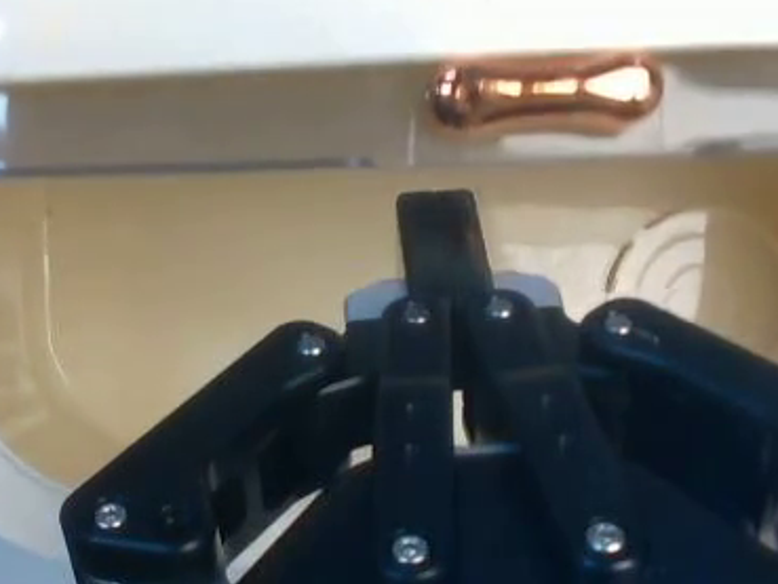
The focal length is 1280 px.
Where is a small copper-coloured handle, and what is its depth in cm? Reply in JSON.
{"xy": [591, 95], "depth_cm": 24.2}
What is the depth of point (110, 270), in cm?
52.9
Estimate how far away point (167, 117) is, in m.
0.254
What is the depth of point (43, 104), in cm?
25.6
